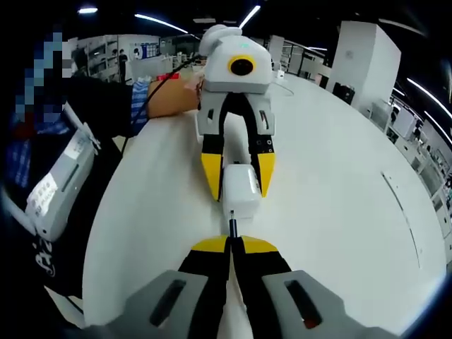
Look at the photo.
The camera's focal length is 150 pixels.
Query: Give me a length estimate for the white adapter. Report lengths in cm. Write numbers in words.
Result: Six centimetres.
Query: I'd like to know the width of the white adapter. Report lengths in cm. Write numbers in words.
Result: Four centimetres.
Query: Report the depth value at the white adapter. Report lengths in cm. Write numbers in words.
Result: Fourteen centimetres.
